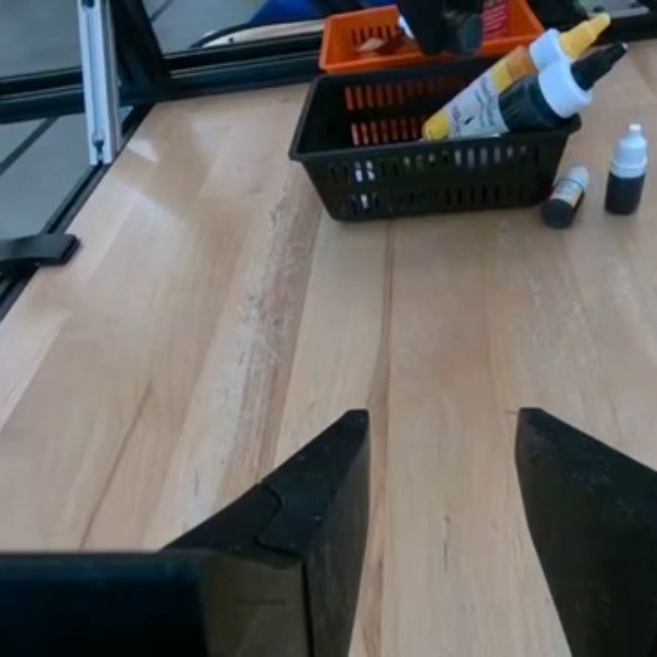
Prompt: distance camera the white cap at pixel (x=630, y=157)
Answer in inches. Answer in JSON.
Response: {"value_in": 12.2}

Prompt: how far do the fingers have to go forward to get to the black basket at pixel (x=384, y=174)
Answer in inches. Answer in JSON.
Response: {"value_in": 9.8}

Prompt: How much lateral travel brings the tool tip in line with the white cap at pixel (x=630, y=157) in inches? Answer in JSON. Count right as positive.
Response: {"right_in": 4.6}

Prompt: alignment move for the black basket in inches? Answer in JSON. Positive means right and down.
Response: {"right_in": -0.4, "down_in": -0.8}

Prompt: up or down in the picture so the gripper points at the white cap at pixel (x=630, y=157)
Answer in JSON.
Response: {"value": "up"}

